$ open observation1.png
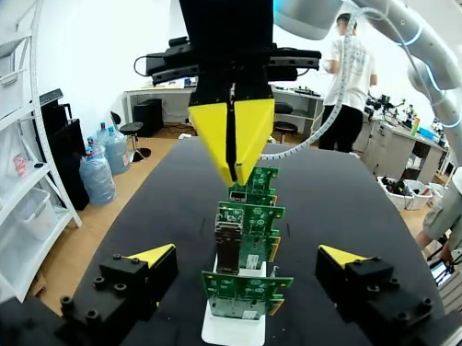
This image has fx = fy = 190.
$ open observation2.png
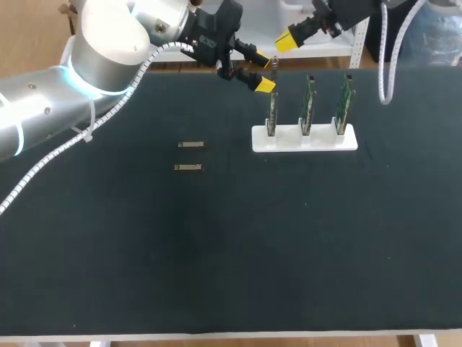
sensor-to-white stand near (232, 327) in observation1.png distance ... 8 inches
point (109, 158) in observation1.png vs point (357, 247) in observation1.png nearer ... point (357, 247) in observation1.png
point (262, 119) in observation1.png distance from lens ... 4 inches
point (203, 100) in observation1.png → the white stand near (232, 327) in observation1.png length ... 10 inches
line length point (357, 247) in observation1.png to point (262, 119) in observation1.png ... 14 inches
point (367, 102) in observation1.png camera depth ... 64 inches
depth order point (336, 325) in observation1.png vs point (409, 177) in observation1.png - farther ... point (409, 177) in observation1.png
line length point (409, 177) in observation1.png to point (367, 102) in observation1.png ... 41 inches
